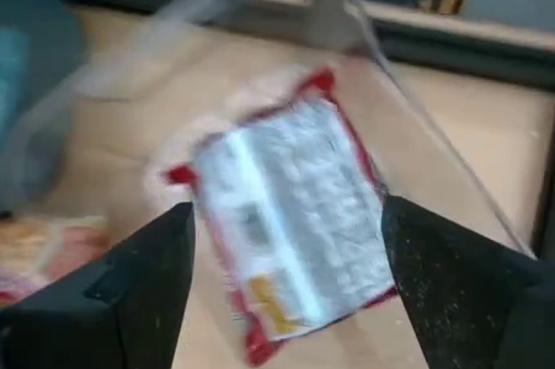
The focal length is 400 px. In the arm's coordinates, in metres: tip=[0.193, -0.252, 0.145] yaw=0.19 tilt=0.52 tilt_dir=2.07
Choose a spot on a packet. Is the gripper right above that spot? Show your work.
Packet: at (279, 175)
Going straight down, the gripper lands at: (304, 219)
Error right in the picture: about -0.014 m
Error up in the picture: about 0.025 m
Picture right, in the arm's axes = (cos(yaw), sin(yaw)) = (cos(0.19), sin(0.19)) = (0.982, 0.189)
Picture up, in the arm's axes = (-sin(yaw), cos(yaw)) = (-0.189, 0.982)
Move = error right * picture right + error up * picture up = -0.014 * (0.982, 0.189) + 0.025 * (-0.189, 0.982) = (-0.018, 0.022) m
Goal = tip + move = (0.193, -0.252) + (-0.018, 0.022) = (0.175, -0.230) m
Length of the move = sqrt((-0.018)^2 + 0.022^2) = 0.028 m
Lined up (within 0.02 m)? 0.028 >= 0.02, so no
